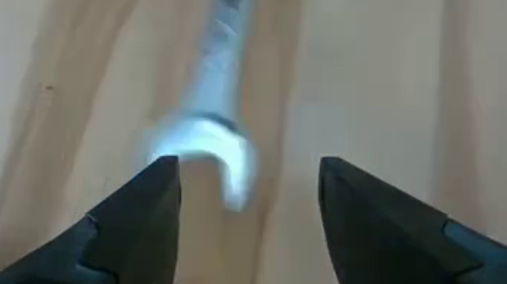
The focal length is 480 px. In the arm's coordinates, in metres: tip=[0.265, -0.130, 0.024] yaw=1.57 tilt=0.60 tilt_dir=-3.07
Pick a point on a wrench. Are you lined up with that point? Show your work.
Wrench: pixel (201, 133)
Where the gripper would land if lowered straight down: (248, 185)
Offset right in the image ≈ -0.014 m
Offset up in the image ≈ 0.016 m
Image right, in the arm's axes = (cos(yaw), sin(yaw)) = (cos(1.57), sin(1.57)) = (0.001, 1.000)
Image up, in the arm's axes = (-sin(yaw), cos(yaw)) = (-1.000, 0.001)
Move = offset right × image right + offset up × image up = -0.014 × (0.001, 1.000) + 0.016 × (-1.000, 0.001) = (-0.016, -0.014) m
New position = tip + move = (0.265, -0.130) + (-0.016, -0.014) = (0.249, -0.144) m
Distance to move = √((-0.016)² + (-0.014)²) = 0.021 m
Lined up (within 0.02 m)? 0.021 ≥ 0.02, so no
